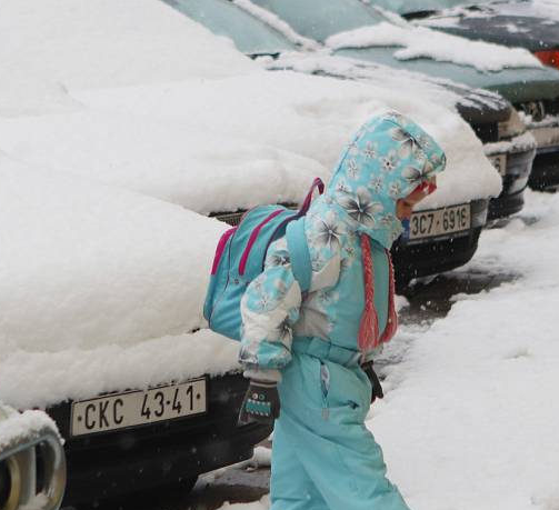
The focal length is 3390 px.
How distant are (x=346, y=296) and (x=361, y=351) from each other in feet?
0.56

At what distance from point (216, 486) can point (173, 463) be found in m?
1.35

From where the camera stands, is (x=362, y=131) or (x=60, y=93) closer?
(x=362, y=131)

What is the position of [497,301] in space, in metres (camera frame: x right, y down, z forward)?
(1.04, 0.22, 16.26)

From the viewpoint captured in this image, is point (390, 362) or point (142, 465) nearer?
point (142, 465)

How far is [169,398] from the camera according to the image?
941cm

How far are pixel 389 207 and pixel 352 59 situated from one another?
12.0m

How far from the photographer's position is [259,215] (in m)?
8.48

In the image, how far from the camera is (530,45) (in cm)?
2394

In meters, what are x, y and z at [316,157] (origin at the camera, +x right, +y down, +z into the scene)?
(0.17, -0.44, 15.34)

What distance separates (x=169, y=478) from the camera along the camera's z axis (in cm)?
966

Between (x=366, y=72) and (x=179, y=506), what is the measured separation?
892 cm

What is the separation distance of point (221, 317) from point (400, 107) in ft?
28.7

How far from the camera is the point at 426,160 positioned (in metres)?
8.23

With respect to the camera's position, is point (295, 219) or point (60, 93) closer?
point (295, 219)

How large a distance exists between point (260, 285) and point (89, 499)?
148cm

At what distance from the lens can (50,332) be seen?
8860 mm

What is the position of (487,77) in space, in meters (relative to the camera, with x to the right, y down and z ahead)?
(1.24, -1.07, 20.35)

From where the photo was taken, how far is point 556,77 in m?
21.1

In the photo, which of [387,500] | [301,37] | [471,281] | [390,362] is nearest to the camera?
[387,500]

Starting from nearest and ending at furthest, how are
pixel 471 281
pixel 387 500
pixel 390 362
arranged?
pixel 387 500
pixel 390 362
pixel 471 281

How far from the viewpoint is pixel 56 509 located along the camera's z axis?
739 centimetres

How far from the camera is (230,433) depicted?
9845mm
